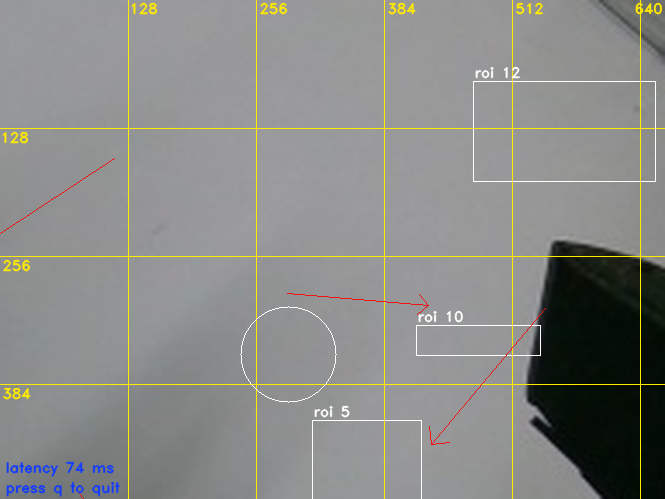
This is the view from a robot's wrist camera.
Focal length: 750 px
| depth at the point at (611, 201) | 27.9 centimetres |
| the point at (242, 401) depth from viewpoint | 18.4 centimetres |
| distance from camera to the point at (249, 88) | 23.4 centimetres |
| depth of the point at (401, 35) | 27.5 centimetres |
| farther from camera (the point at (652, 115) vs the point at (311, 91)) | the point at (652, 115) |
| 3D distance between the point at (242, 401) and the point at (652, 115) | 21.1 centimetres |
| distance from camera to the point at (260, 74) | 23.8 centimetres |
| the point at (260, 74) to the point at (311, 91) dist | 1.8 centimetres |
